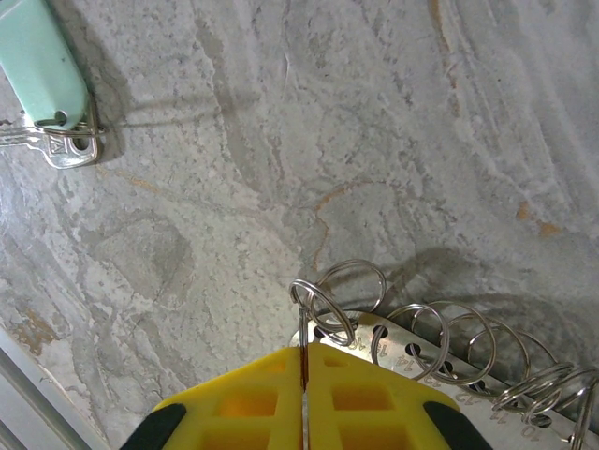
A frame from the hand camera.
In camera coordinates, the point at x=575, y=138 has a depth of 8 centimetres.
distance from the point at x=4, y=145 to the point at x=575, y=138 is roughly 16 centimetres
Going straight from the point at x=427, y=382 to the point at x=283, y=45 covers 10 centimetres.
